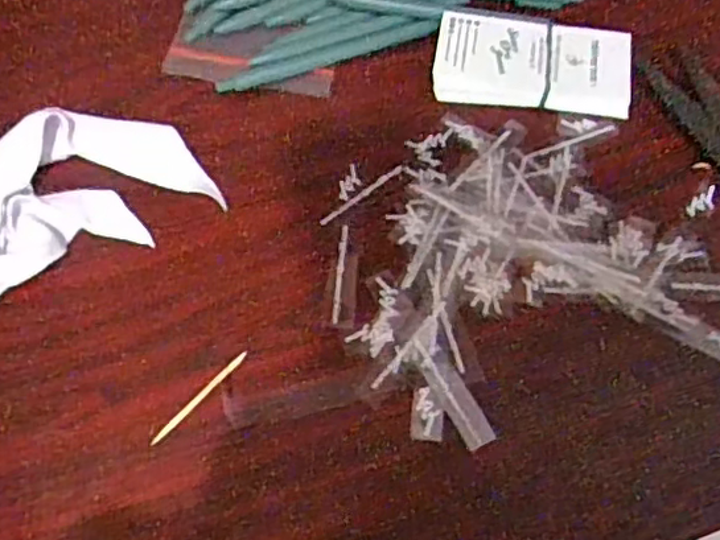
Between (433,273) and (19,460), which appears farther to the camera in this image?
(433,273)

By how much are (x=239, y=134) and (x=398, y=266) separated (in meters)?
0.121

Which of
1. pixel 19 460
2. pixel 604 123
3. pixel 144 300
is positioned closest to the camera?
pixel 19 460

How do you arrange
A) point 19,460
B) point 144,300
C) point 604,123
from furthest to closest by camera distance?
point 604,123 > point 144,300 > point 19,460

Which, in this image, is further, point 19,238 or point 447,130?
point 447,130

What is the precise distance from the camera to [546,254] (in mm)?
389

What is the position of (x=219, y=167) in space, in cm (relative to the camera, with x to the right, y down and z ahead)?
(-7.6, -5.6, 41.3)

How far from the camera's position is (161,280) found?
384 mm

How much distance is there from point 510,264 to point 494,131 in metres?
0.086

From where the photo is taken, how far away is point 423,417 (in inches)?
13.78

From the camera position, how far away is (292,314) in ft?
1.232

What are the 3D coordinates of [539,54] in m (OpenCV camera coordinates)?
(0.103, -0.124, 0.431)

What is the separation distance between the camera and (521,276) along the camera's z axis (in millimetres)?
384

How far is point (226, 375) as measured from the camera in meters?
0.361

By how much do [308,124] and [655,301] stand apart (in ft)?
0.694

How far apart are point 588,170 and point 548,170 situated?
0.85 inches

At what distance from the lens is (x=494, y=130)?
1.401 ft

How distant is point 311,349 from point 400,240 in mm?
75

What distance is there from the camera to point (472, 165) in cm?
41.6

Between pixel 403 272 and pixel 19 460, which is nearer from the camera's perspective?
pixel 19 460

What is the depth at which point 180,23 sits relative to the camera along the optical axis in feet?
1.514

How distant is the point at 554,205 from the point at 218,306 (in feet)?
0.604

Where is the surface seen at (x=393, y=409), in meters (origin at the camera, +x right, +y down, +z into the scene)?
(0.016, 0.066, 0.353)
